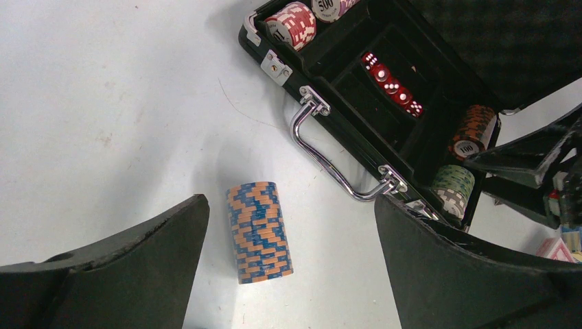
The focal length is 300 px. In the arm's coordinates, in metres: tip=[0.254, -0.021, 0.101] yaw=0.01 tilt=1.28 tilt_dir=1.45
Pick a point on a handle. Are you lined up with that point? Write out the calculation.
Handle: at (392, 184)
Where the gripper would land if it went straight down: (254, 220)
Gap right in the image ≈ 0.136 m
Gap up in the image ≈ 0.046 m
Image right, in the arm's axes = (cos(yaw), sin(yaw)) = (cos(0.01), sin(0.01)) = (1.000, 0.010)
Image up, in the arm's axes = (-sin(yaw), cos(yaw)) = (-0.010, 1.000)
Move = gap right * image right + gap up * image up = 0.136 * (1.000, 0.010) + 0.046 * (-0.010, 1.000) = (0.136, 0.047) m
Target = tip + move = (0.254, -0.021) + (0.136, 0.047) = (0.390, 0.026) m
Distance to move = sqrt(0.136^2 + 0.047^2) = 0.144 m
Lined up (within 0.02 m)? 0.144 >= 0.02, so no
